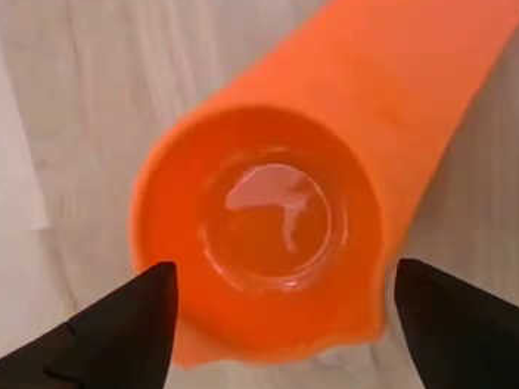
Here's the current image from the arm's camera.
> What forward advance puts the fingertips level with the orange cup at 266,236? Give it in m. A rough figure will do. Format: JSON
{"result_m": 0.02}
